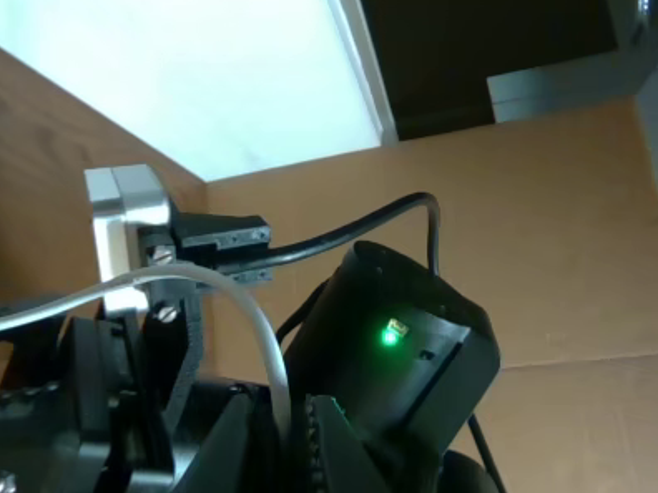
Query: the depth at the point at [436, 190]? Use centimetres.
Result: The camera is 96.1 cm from the point at [436, 190].
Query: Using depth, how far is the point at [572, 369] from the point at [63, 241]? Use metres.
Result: It's about 0.759 m.
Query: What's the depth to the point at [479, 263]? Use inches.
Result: Roughly 36.4 in.
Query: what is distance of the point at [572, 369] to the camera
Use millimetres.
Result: Depth: 868 mm.
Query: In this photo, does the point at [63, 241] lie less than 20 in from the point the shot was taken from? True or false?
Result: False
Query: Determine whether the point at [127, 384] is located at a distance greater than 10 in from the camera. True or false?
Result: False
